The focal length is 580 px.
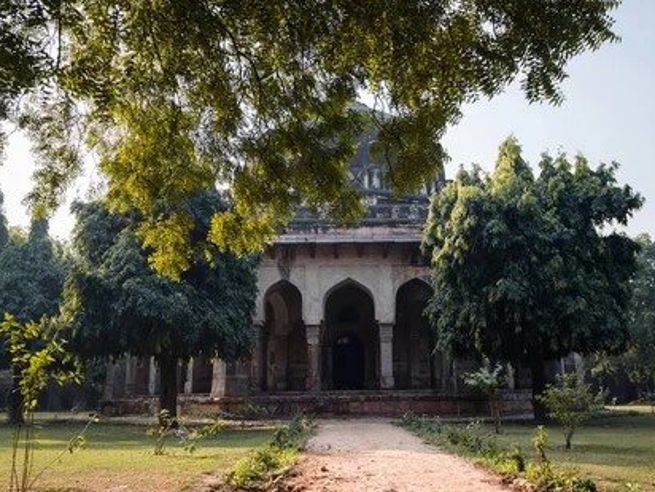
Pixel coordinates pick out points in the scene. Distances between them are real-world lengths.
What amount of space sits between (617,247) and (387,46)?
543 inches

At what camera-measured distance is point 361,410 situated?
1921cm

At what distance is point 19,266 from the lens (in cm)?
1981

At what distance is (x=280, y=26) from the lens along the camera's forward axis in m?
4.28

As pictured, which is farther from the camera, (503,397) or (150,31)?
(503,397)

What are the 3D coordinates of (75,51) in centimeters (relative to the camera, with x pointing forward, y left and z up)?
(467, 199, 153)

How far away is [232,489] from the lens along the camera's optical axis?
19.3ft

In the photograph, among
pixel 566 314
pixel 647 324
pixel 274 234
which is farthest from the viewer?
pixel 647 324

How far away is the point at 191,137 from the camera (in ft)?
18.3

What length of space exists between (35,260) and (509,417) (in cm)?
1675

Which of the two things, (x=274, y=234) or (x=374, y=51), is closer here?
(x=374, y=51)

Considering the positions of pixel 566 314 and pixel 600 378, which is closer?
pixel 566 314

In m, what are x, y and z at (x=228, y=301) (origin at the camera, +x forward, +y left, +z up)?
(15.31, 2.58, -1.45)

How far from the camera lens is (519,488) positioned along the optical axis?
568cm

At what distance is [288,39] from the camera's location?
4466 mm

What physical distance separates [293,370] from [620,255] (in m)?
14.6

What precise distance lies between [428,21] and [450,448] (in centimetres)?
773

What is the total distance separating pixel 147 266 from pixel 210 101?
9.91m

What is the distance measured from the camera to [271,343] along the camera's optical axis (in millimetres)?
25194

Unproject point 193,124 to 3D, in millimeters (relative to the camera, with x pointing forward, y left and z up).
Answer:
(5440, 1240, 1120)

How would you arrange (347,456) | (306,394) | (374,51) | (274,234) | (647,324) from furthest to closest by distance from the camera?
(647,324) > (306,394) > (347,456) > (274,234) > (374,51)

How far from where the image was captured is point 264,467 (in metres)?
7.20

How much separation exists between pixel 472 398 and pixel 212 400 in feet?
28.9
